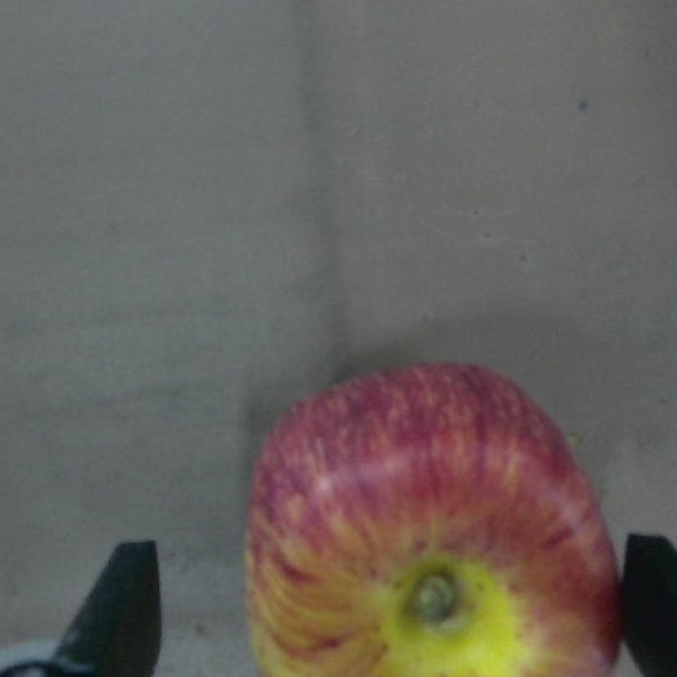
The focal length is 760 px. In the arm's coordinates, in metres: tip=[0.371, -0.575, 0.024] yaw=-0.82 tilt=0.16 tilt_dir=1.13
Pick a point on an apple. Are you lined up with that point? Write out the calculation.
Apple: at (428, 536)
Where the gripper would land: (387, 559)
Offset right in the image ≈ 0.007 m
Offset up in the image ≈ 0.018 m
Image right, in the arm's axes = (cos(yaw), sin(yaw)) = (cos(-0.82), sin(-0.82)) = (0.682, -0.731)
Image up, in the arm's axes = (-sin(yaw), cos(yaw)) = (0.731, 0.682)
Move = offset right * image right + offset up * image up = 0.007 * (0.682, -0.731) + 0.018 * (0.731, 0.682) = (0.018, 0.007) m
Goal = tip + move = (0.371, -0.575) + (0.018, 0.007) = (0.389, -0.568) m
Distance to move = sqrt(0.018^2 + 0.007^2) = 0.019 m
Lined up (within 0.02 m)? 0.019 < 0.02, so yes
